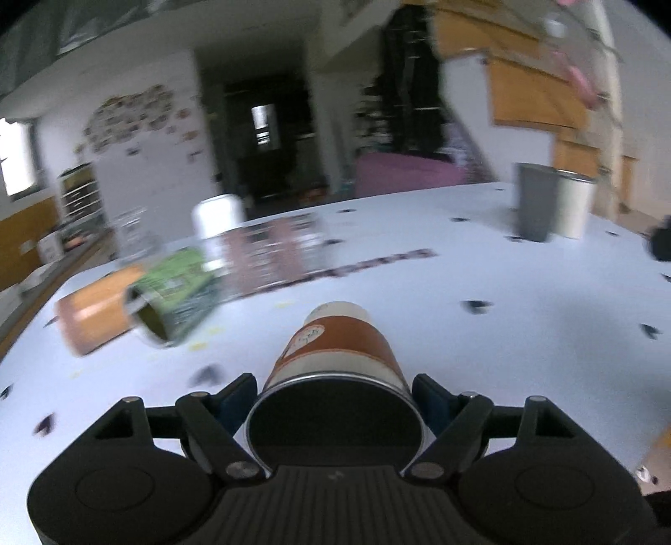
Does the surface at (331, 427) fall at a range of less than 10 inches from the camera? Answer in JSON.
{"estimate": true}
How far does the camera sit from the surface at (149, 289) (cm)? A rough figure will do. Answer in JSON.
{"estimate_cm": 24}
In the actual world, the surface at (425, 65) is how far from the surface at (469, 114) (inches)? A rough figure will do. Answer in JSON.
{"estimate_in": 11}
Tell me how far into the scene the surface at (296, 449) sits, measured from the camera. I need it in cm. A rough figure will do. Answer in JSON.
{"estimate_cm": 11}
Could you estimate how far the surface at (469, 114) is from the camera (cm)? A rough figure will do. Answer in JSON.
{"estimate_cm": 79}
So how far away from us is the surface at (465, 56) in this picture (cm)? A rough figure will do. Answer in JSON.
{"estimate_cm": 66}
